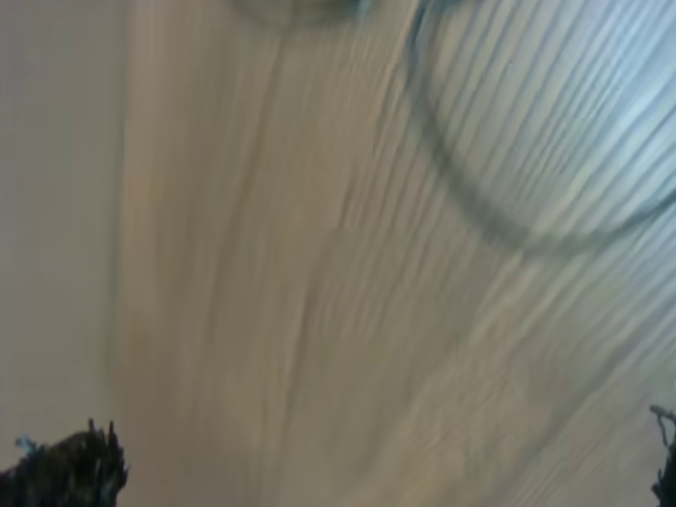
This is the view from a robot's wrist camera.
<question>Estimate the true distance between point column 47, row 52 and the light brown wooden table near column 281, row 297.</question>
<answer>About 0.259 m</answer>
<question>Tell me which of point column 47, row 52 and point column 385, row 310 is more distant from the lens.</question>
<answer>Point column 47, row 52</answer>
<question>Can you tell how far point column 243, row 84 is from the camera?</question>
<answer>About 0.406 m</answer>
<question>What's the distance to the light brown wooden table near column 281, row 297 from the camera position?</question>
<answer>About 0.461 m</answer>
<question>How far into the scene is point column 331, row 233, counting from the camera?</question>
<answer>About 0.396 m</answer>
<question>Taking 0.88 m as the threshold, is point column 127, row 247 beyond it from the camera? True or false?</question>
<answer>False</answer>
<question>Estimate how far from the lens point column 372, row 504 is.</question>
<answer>About 0.474 m</answer>
